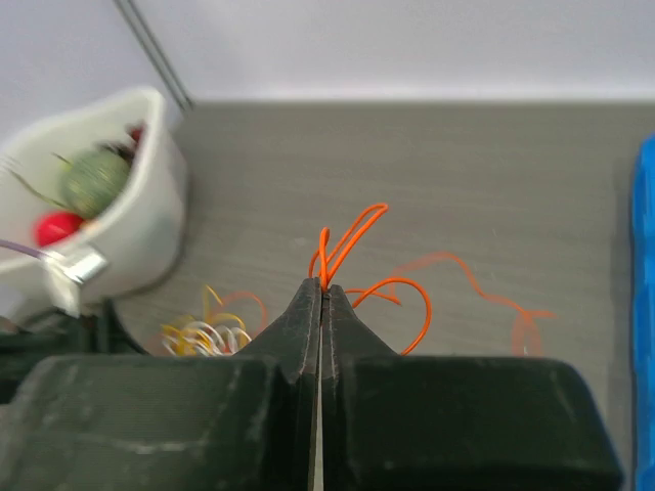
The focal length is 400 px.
Relative to pixel (x=249, y=353), how far back does pixel (x=509, y=48) sit? Roughly is fine. Write numbers in words.
=> fifty-two centimetres
please estimate depth for pixel (x=358, y=20)
Roughly is fine. Write numbers in words.
=> sixty-five centimetres
Between pixel (x=172, y=191) and pixel (x=509, y=48), how far is it? Roughly is fine. Write numbers in words.
=> fifty-five centimetres
Say the depth of pixel (x=15, y=438). Roughly is fine. Write numbers in words.
=> three centimetres
What is the distance between the camera and pixel (x=344, y=176)? Roughly is fine. Write numbers in words.
=> sixty-two centimetres
